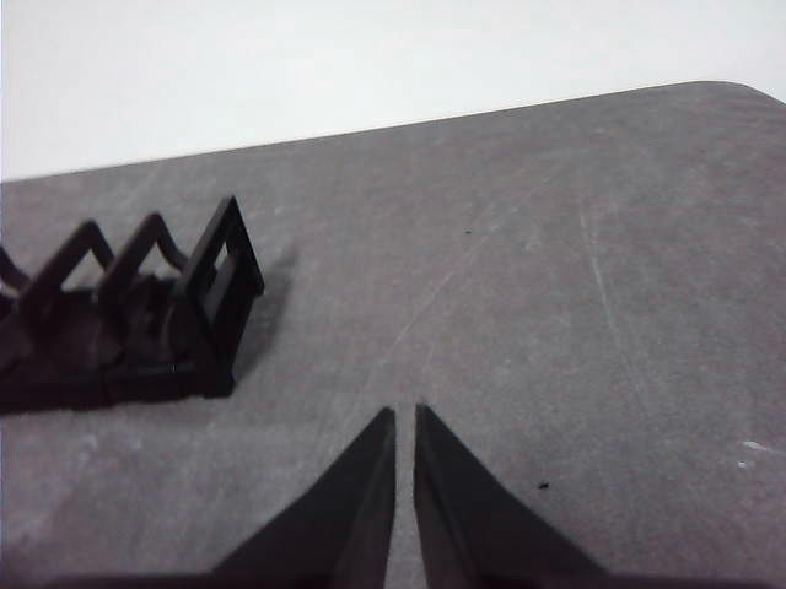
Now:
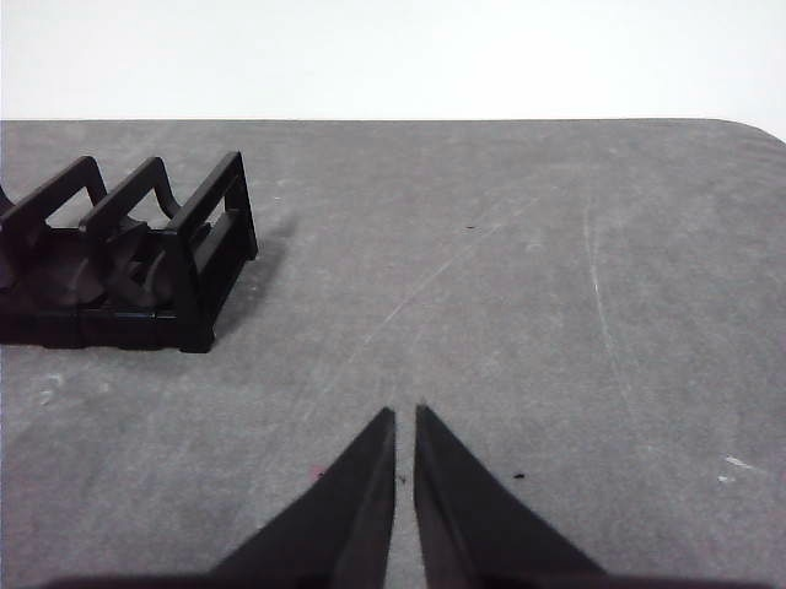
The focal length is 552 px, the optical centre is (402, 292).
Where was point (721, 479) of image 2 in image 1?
[740, 465]
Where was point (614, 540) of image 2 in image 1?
[642, 539]
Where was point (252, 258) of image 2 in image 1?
[260, 294]
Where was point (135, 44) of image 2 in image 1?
[118, 89]
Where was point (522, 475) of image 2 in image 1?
[546, 484]
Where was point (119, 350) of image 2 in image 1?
[145, 404]
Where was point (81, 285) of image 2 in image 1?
[100, 347]
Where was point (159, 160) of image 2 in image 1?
[157, 216]
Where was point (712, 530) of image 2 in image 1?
[736, 517]
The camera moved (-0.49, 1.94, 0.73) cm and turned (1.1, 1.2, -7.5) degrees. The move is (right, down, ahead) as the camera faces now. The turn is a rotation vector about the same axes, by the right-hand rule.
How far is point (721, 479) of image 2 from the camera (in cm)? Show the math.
In image 1: (740, 465)
Lens distortion: small
Corrected for the turn = (740, 465) rotated by (-1.1, -1.2, 7.5) degrees = (701, 516)
Shift in y = 516 - 479 = 37 px
Pixels from centre = 516 - 292 = 224 px
Depth = (focal length × move down - pixels from centre × move ahead) / shift = (552 × 1.94 - 224 × 0.73) / 37 = (1070.88 - 163.52) / 37 = 907.36 / 37 = 24.5 cm
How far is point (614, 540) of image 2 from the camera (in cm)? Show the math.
In image 1: (642, 539)
Lens distortion: small
Corrected for the turn = (642, 539) rotated by (-1.1, -1.2, 7.5) degrees = (596, 578)
Shift in y = 578 - 540 = 38 px
Pixels from centre = 578 - 292 = 286 px
Depth = (focal length × move down - pixels from centre × move ahead) / shift = (552 × 1.94 - 286 × 0.73) / 38 = (1070.88 - 208.78) / 38 = 862.1 / 38 = 22.7 cm
